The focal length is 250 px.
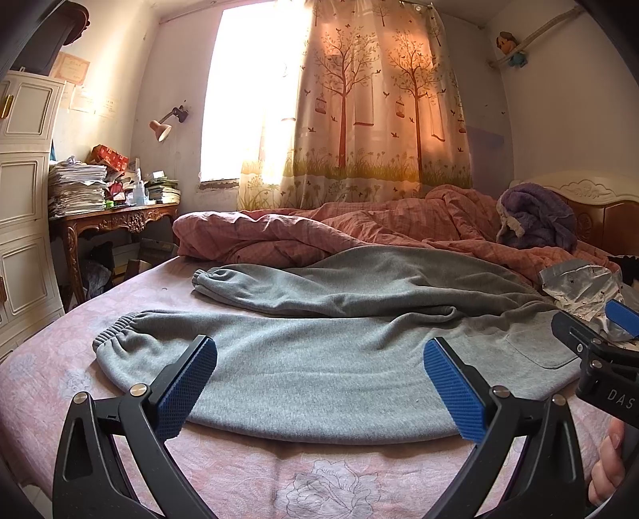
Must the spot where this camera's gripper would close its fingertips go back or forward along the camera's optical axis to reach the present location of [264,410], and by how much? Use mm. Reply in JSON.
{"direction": "forward", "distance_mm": 70}

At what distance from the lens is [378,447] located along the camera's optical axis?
0.166 metres

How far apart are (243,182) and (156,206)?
53.3cm

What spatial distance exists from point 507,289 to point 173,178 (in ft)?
5.961

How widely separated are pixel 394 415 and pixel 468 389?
0.549ft

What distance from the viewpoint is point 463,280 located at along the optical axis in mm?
492

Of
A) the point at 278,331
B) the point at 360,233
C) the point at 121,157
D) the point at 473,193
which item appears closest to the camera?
the point at 278,331

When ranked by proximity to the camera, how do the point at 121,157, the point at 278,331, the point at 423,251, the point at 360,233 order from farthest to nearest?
the point at 121,157
the point at 360,233
the point at 423,251
the point at 278,331

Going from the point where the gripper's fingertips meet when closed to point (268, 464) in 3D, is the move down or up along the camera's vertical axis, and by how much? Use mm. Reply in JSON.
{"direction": "down", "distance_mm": 124}

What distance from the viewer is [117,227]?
33.28 inches

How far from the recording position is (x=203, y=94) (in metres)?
1.220

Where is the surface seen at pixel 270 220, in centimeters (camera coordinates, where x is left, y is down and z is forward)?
(12.6, -12.3, 64.2)

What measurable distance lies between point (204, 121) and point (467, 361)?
174.4 centimetres

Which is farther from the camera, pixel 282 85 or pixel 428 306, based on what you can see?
pixel 282 85

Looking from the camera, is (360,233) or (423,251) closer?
(423,251)

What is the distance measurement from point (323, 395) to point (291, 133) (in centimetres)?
136.9

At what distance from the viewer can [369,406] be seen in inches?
8.45

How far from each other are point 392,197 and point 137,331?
1342 mm

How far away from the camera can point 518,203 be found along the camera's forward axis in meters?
0.673

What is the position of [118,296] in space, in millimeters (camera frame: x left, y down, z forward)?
(481, 72, 446)

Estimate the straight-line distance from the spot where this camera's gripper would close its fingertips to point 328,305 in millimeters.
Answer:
292

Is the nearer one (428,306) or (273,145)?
(428,306)

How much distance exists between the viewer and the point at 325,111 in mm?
1272

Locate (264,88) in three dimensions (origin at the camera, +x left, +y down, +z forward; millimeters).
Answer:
(328, -1095, 1187)

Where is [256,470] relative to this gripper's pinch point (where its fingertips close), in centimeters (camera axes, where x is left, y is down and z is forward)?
(4.9, 12.6, 0.9)

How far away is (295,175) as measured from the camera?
4.393 ft

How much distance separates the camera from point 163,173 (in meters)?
1.360
